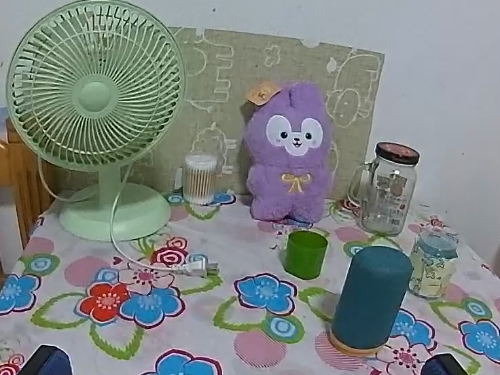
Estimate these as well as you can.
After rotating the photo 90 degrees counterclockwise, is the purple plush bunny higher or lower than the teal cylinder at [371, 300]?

lower

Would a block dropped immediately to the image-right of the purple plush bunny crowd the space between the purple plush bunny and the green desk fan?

no

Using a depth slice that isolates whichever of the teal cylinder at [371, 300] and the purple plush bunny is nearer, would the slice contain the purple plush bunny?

no

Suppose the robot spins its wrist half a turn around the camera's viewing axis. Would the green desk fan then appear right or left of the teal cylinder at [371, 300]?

right

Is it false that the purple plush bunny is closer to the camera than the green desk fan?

yes

